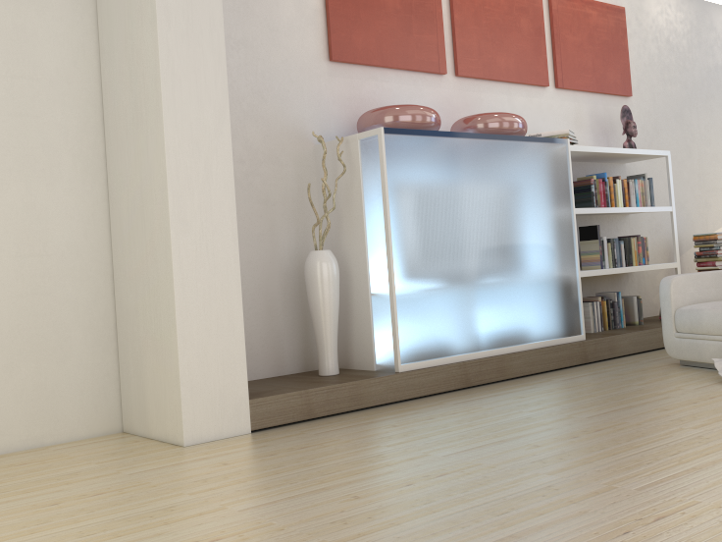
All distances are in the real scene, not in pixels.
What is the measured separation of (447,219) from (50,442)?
8.13ft

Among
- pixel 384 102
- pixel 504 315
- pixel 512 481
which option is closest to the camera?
pixel 512 481

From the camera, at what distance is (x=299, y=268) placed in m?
5.37

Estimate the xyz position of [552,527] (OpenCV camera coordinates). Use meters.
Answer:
(0.53, 0.71, 2.41)

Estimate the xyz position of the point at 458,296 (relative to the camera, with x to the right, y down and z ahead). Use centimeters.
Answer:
(59, 15, 523)

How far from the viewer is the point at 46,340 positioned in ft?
14.7

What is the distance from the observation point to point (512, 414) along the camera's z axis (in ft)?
13.8

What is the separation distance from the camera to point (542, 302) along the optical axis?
224 inches

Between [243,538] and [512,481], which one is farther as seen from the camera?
[512,481]

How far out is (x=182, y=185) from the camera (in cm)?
415

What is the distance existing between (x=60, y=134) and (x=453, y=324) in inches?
95.4

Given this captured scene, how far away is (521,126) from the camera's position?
18.9 feet

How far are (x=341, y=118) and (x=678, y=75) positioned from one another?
13.2ft

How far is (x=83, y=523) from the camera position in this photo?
2904 millimetres

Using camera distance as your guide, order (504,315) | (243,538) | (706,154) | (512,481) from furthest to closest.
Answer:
(706,154), (504,315), (512,481), (243,538)

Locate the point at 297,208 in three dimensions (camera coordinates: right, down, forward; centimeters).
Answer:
(-39, -38, 538)

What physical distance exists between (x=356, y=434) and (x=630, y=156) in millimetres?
3978

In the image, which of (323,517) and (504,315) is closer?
(323,517)

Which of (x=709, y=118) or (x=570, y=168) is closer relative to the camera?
(x=570, y=168)

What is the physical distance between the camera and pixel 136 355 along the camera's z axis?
4486 millimetres

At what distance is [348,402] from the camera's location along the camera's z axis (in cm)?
467

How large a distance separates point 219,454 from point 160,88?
1699 mm

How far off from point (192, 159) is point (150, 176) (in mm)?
232
